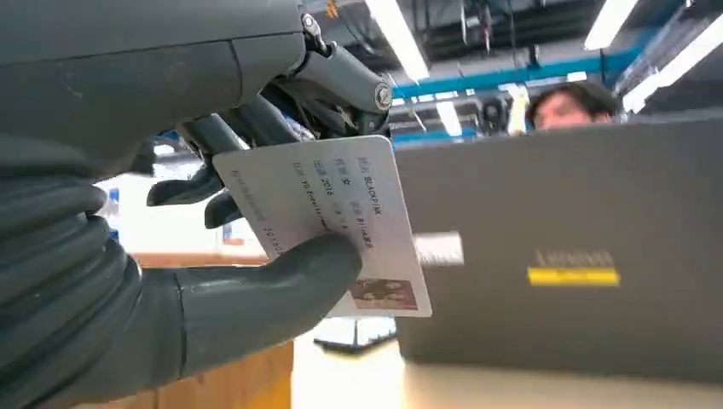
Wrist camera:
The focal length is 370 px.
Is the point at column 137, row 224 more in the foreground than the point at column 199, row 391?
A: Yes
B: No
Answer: B: No
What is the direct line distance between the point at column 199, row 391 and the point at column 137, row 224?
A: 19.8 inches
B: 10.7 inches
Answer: A: 19.8 inches
